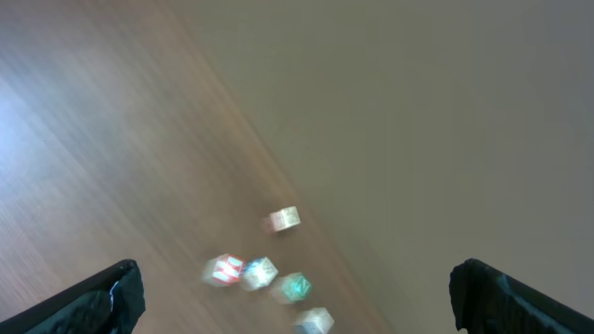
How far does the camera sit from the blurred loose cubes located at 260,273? 47.9 centimeters
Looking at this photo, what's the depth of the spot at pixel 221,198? 51.7 centimeters
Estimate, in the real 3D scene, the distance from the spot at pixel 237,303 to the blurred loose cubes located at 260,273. 5.3 centimeters
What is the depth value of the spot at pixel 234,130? 58.1 centimeters
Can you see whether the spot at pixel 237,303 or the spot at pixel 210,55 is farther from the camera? The spot at pixel 210,55
